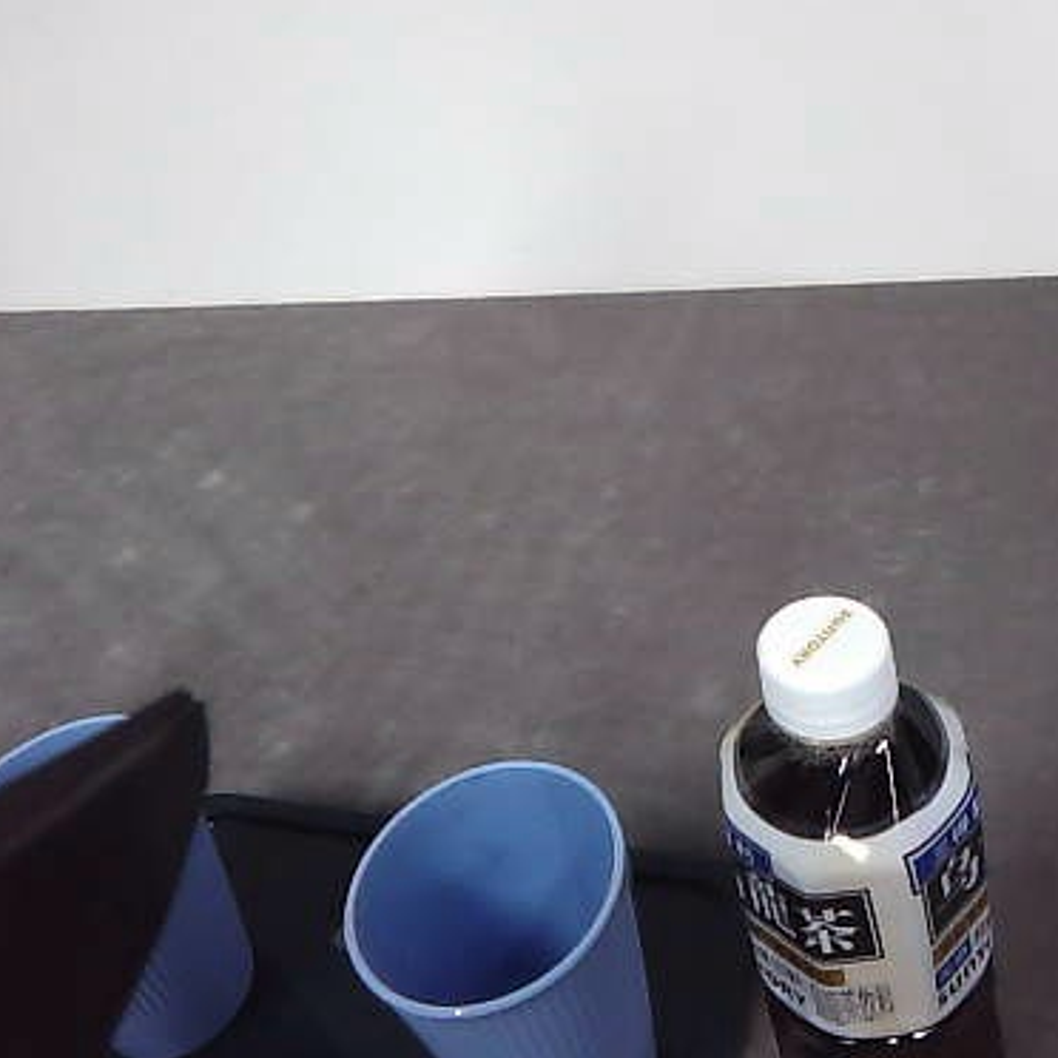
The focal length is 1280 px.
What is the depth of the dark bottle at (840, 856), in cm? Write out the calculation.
True size ≈ 5.9 cm
Endpoints: (737, 866), (986, 843)
Size in the image = sqrt((986 - 737)^2 + (866 - 843)^2) = 250 px
Distance from the camera = focal length * true size / size in the image = 1280 * 5.9 / 250 = 30.2 cm
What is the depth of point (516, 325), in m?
0.83
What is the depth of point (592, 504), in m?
0.67
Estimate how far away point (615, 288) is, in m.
0.84
